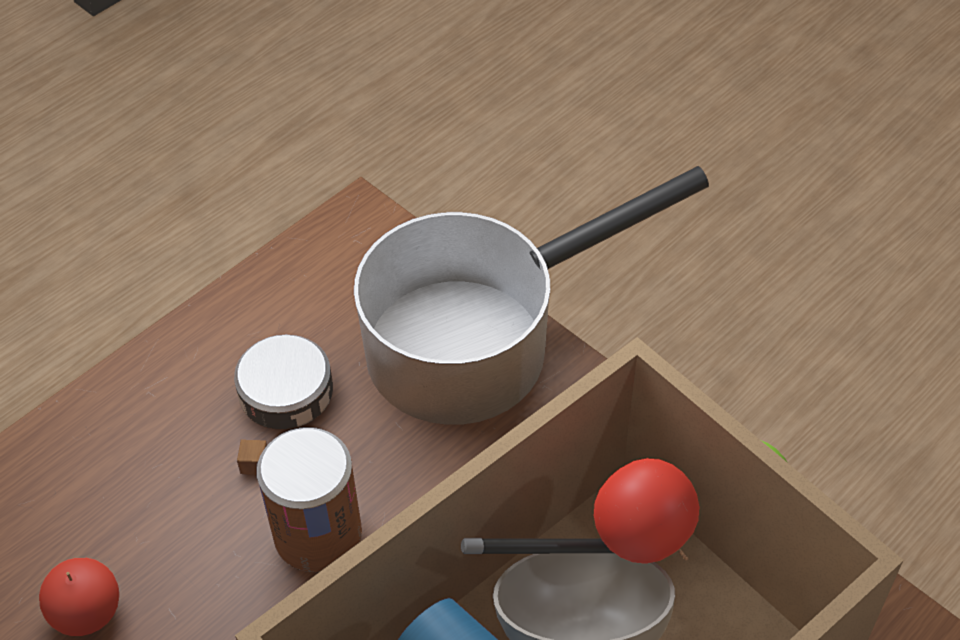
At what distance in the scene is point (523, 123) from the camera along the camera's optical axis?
240.9 centimetres

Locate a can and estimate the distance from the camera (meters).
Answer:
[283,382], 1.257 meters

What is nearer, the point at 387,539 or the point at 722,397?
the point at 387,539

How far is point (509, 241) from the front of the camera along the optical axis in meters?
1.297

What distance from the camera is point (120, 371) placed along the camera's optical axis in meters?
1.311

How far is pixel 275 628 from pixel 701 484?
0.364m

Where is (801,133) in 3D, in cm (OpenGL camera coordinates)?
(53.5, 31.0, -238.5)

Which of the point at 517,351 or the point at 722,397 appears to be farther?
the point at 722,397

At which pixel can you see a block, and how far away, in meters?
(250, 455), 1.226 meters

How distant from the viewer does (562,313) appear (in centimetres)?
215.6

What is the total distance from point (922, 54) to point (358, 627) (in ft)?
5.958

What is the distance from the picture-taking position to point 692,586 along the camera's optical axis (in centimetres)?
116.5

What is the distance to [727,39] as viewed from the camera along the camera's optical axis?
2.533m

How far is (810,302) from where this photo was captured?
7.095ft

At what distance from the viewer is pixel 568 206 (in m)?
2.291

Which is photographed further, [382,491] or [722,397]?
[722,397]

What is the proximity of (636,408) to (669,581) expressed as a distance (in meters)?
0.167

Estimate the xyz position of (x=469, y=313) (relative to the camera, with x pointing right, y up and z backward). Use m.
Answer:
(-0.010, 0.006, -1.342)

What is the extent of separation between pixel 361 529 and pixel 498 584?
18.9 cm
